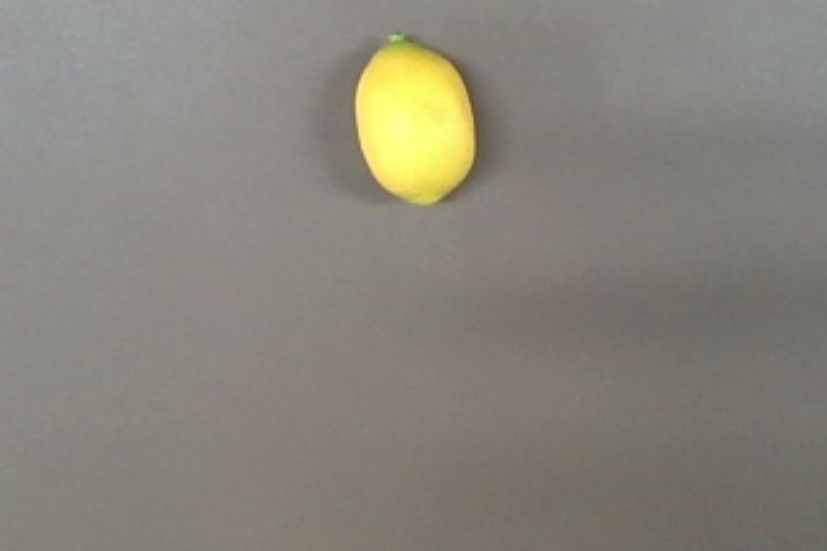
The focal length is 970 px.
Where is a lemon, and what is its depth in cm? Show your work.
Location: (414, 106)
Opposite edges: (416, 43), (416, 204)
Size in pixels = 204 - 43 = 161 px
Physical size ~ 8.6 cm
Depth = focal length * physical size / size in pixels = 970 * 8.6 / 161 = 51.8 cm
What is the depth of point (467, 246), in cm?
57.5
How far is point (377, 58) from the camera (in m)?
0.525
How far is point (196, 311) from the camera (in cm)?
58.2
